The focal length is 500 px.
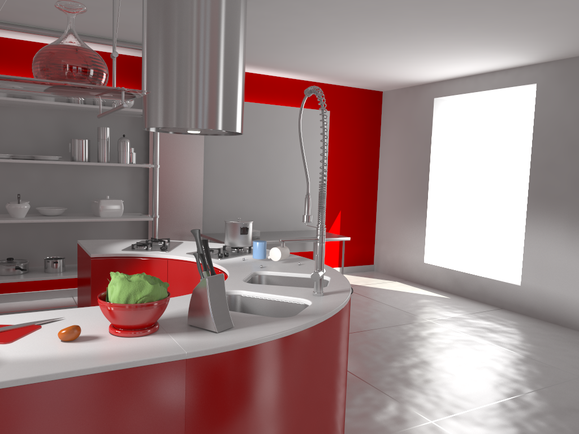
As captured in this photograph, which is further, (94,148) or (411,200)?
(411,200)

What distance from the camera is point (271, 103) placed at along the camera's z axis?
6.30 metres

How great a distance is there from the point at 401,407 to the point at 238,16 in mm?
2599

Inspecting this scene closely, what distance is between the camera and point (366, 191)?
7195 mm

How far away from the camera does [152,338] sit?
157 centimetres

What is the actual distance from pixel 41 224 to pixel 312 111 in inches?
131

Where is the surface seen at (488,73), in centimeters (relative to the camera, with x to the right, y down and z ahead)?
(223, -160, 561)

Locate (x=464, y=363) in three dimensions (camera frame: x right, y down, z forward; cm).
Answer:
(134, 112, 384)

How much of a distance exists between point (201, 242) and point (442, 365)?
2734 millimetres

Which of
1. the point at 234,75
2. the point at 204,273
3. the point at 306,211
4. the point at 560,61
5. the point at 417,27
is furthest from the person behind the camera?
the point at 560,61

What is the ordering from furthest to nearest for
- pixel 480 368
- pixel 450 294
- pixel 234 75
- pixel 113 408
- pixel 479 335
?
pixel 450 294
pixel 479 335
pixel 480 368
pixel 234 75
pixel 113 408

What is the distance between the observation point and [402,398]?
3206 millimetres

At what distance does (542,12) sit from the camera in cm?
355

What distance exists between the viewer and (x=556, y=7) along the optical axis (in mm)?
3421

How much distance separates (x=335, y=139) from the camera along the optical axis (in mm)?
6840

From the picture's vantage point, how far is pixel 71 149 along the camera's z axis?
15.0 feet

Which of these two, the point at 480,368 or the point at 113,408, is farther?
the point at 480,368

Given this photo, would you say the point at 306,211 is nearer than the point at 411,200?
Yes

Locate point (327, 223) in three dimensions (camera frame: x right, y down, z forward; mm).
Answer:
(518, 90, 6906)

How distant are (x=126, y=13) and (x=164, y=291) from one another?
3056mm

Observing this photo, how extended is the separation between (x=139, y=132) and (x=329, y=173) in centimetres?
266

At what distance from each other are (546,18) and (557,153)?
5.55ft

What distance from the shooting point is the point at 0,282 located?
423cm
